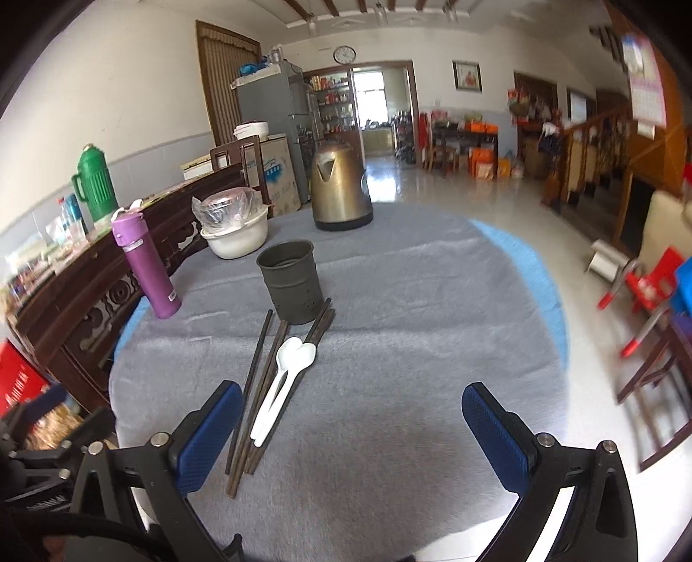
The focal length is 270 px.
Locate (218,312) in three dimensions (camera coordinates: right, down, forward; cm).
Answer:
(-23.5, 1.5, 43.4)

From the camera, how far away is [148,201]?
58.8cm

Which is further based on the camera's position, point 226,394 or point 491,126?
point 491,126

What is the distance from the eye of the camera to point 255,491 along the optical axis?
19.9cm

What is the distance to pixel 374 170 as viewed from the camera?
3904 millimetres

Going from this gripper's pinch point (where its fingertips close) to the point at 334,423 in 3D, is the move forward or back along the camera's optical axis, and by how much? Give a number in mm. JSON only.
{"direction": "forward", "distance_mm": 125}

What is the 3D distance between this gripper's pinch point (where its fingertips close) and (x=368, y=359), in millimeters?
190

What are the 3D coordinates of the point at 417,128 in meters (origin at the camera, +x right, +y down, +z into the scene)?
(1.100, -2.875, 3.561)

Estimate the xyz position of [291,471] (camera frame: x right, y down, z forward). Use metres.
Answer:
(-0.056, 0.161, 0.216)

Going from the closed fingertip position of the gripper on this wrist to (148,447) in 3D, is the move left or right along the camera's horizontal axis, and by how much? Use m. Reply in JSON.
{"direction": "left", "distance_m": 0.063}

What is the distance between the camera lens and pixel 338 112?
361.0 centimetres

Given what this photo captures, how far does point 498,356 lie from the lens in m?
0.284

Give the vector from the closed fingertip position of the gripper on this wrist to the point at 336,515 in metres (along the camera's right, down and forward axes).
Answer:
(-0.013, 0.148, 0.049)

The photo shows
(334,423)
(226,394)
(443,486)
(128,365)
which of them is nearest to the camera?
(226,394)

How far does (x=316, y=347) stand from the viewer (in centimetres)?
33.8

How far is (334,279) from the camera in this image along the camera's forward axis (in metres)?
0.461

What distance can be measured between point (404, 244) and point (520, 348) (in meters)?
0.326

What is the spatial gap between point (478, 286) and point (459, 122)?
13.893 ft

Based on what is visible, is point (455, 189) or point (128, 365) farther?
point (455, 189)

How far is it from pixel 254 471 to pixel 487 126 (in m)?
4.209

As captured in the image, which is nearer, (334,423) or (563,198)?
(334,423)

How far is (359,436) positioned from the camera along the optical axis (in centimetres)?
23.9

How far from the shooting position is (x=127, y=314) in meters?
0.480

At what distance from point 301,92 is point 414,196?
1.918 m

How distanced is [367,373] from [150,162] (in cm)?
207.0

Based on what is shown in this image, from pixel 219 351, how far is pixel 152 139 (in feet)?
6.538

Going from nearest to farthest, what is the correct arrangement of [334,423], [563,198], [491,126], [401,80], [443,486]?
[443,486]
[334,423]
[563,198]
[491,126]
[401,80]
